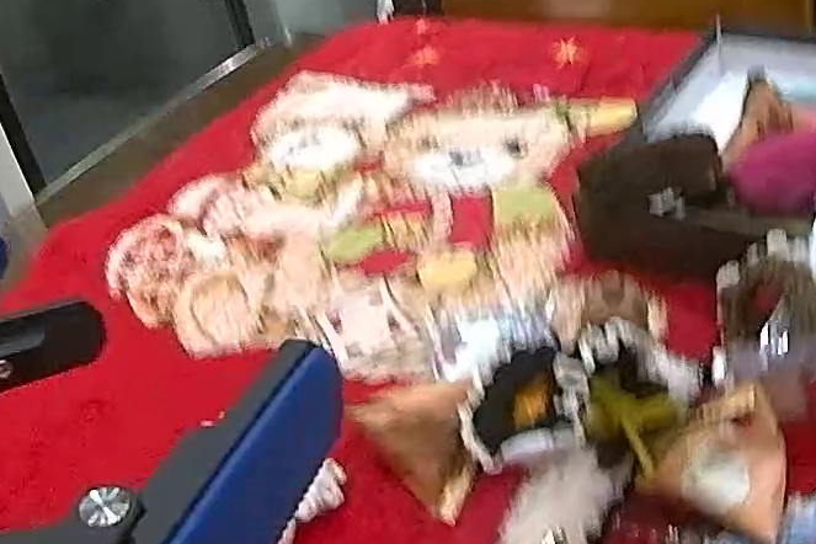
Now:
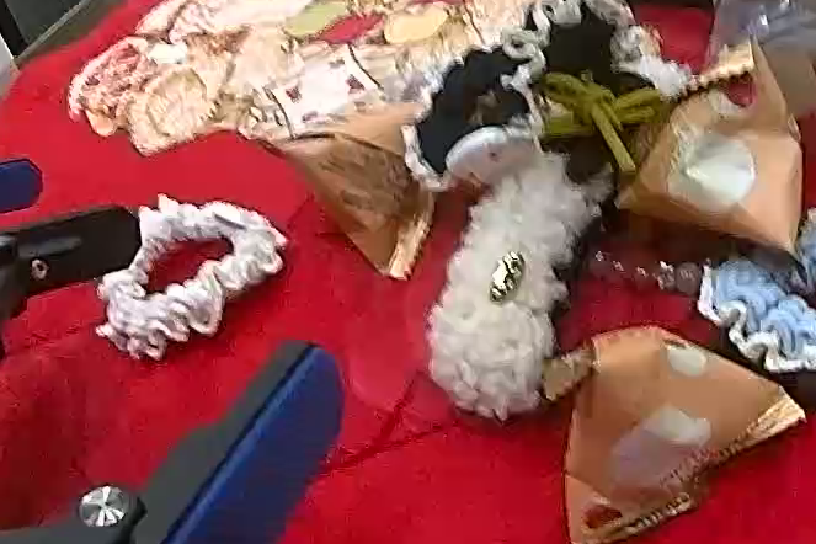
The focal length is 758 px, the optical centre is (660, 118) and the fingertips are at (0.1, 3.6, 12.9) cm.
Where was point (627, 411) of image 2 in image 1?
out of view
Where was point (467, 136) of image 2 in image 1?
[520, 434]
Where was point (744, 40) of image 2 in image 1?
[747, 376]
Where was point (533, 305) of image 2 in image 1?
out of view
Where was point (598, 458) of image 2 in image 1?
out of view
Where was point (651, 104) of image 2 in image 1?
[668, 411]
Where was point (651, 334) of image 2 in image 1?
out of view
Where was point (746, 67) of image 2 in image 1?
[748, 403]
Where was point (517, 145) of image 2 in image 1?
[563, 450]
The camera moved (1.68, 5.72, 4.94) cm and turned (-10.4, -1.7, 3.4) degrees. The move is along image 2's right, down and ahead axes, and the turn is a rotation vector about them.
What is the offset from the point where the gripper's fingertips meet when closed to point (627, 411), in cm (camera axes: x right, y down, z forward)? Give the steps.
Match in image 1: out of view, so can't triangulate
Depth by eye ≈ 13.6 cm
Right of the camera ≈ -0.6 cm
Down from the camera ≈ 5.5 cm
Offset = (right, down, depth) − fingertips = (-0.6, 5.5, 13.6) − (0.1, 3.6, 12.9) = (-0.7, 1.9, 0.7) cm
Would the fingertips close on that exact spot? no
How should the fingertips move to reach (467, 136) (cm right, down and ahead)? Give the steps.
Match in image 1: (520, 434)
Lens distortion: too large to triangulate
Depth by eye ≈ 20.7 cm
Right of the camera = (x − centre x) × depth ÷ focal length = (467 − 660) × 20.7 ÷ 758 = -5.3 cm
Down from the camera = (y − centre y) × depth ÷ focal length = (136 − 118) × 20.7 ÷ 758 = 0.5 cm
Offset = (right, down, depth) − fingertips = (-5.3, 0.5, 20.7) − (0.1, 3.6, 12.9) = (-5.4, -3.1, 7.8) cm
Would the fingertips close on that exact spot? no
